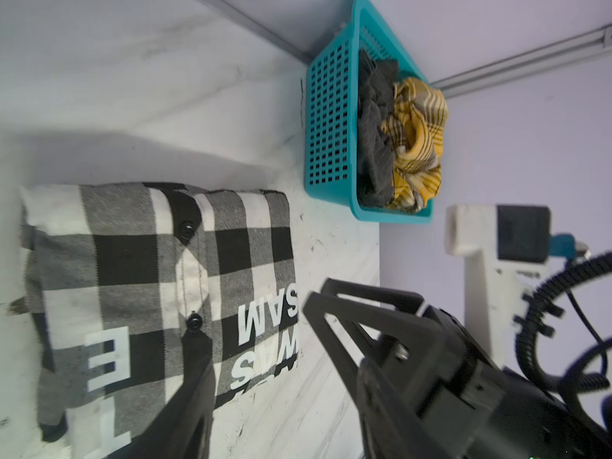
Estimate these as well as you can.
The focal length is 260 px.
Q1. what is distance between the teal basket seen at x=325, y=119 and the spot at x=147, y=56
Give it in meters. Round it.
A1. 0.22

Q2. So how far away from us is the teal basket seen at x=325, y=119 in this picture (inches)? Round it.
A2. 14

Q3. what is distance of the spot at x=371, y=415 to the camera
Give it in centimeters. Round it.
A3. 8

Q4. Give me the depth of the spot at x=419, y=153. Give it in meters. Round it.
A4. 0.45

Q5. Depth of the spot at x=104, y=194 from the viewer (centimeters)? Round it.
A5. 18

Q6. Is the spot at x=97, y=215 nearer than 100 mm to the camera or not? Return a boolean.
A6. false

